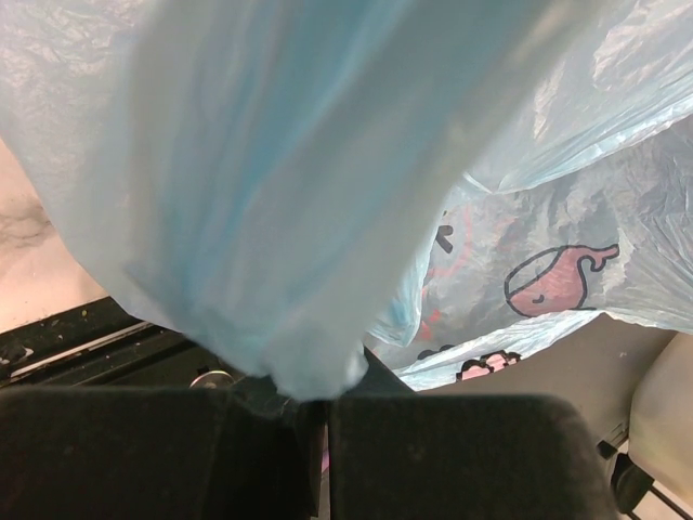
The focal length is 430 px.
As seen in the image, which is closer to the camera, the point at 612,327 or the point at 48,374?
the point at 48,374

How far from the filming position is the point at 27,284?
0.632 feet

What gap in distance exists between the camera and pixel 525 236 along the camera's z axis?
0.242m

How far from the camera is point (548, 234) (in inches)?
9.53

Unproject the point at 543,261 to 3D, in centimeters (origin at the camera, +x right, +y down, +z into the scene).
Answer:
(10.9, -0.2, 23.7)

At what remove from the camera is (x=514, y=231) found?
0.796ft

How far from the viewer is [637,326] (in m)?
0.621

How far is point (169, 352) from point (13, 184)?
111 mm

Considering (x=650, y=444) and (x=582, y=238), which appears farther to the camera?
(x=650, y=444)

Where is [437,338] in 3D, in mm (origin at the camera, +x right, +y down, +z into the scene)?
(43, 35, 205)

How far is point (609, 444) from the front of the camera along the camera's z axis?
0.732 meters

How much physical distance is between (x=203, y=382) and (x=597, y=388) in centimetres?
59.2

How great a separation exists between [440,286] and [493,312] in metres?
0.031

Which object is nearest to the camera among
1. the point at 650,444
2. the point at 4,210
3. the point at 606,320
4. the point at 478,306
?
the point at 4,210

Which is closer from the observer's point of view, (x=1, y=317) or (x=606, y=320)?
(x=1, y=317)

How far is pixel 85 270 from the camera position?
206 mm

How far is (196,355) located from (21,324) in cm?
8.5

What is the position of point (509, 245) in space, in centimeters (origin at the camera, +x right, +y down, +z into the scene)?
(9.1, -1.1, 24.1)

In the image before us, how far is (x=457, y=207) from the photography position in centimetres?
23.7

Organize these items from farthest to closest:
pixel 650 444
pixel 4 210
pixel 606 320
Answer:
pixel 650 444 > pixel 606 320 > pixel 4 210

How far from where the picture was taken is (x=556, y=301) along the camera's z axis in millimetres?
225

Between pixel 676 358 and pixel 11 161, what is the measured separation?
33.98 inches

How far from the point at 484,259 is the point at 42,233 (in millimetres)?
220
